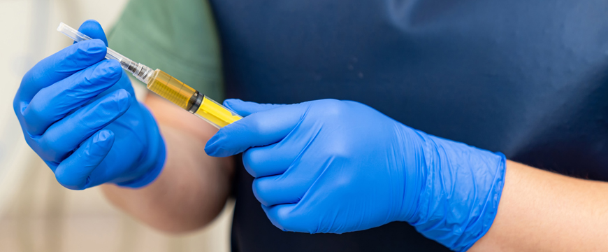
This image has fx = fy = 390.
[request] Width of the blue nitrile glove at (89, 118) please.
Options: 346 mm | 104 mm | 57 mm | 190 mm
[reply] 104 mm
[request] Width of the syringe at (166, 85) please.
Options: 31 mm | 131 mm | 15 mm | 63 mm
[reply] 15 mm
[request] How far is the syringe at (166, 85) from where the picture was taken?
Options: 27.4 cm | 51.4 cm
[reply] 27.4 cm
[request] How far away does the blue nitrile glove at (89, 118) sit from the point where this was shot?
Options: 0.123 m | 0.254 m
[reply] 0.254 m
